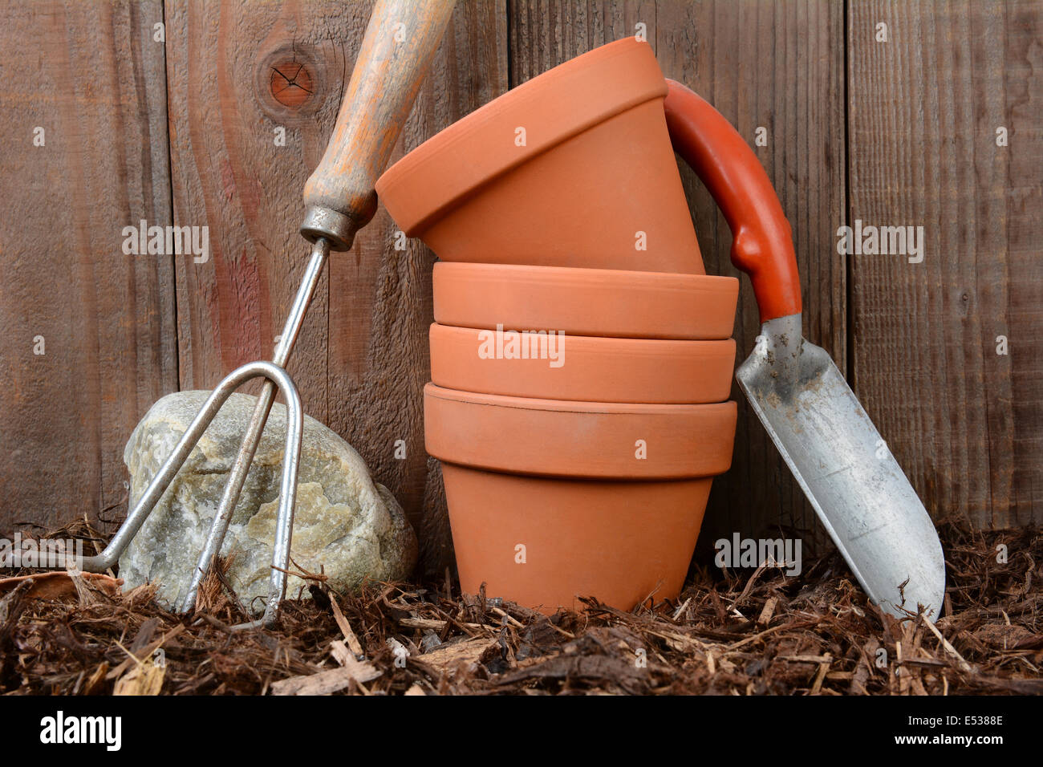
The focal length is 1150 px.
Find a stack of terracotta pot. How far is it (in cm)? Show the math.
Position in the image: (569, 335)
Opposite edges: (552, 72), (590, 594)
Size in the image = sqrt((590 - 552)^2 + (594 - 72)^2) = 523 px
Real size ≈ 23.7 cm
Distance = focal length * real size / size in the image = 1150 * 23.7 / 523 = 52.1 cm
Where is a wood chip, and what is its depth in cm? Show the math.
Position in the image: (326, 679)
Opposite edges: (271, 691), (381, 671)
Size in the image = sqrt((381 - 271)^2 + (691 - 671)^2) = 112 px
Real size ≈ 4.4 cm
Distance = focal length * real size / size in the image = 1150 * 4.4 / 112 = 45.2 cm
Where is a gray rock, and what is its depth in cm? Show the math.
Position in the image: (322, 519)
Opposite edges: (131, 481), (415, 537)
Size in the image = sqrt((415 - 131)^2 + (537 - 481)^2) = 289 px
Real size ≈ 14.2 cm
Distance = focal length * real size / size in the image = 1150 * 14.2 / 289 = 56.5 cm
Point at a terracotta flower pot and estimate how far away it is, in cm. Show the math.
Position in the image: (555, 172)
Opposite edges: (383, 200), (671, 153)
Size in the image = sqrt((671 - 383)^2 + (200 - 153)^2) = 292 px
Real size ≈ 13.2 cm
Distance = focal length * real size / size in the image = 1150 * 13.2 / 292 = 52.0 cm
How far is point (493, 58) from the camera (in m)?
0.632
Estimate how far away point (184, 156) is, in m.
0.636
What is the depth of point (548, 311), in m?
0.506
